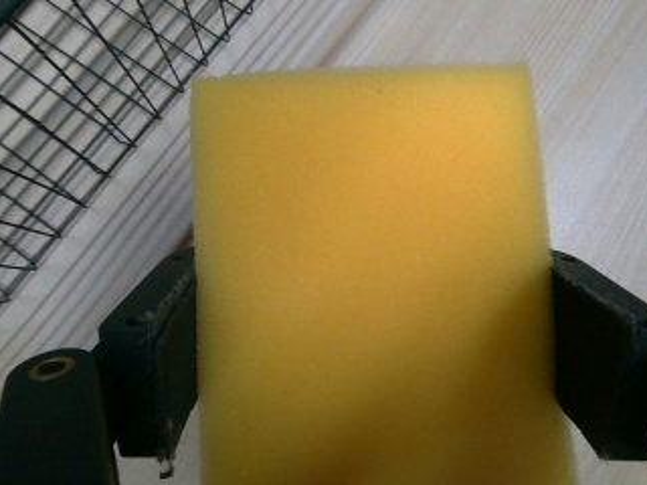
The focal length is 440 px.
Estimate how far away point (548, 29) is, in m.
0.175
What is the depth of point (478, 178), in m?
0.081
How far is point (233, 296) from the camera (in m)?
0.079
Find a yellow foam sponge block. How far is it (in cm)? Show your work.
Position in the image: (368, 273)
Endpoints: (198, 285), (548, 274)
Apparent size = √((548 - 198)² + (285 - 274)²) = 350 px
Actual size ≈ 6.5 cm
Distance from the camera = focal length × actual size / apparent size = 440 × 6.5 / 350 = 8.2 cm
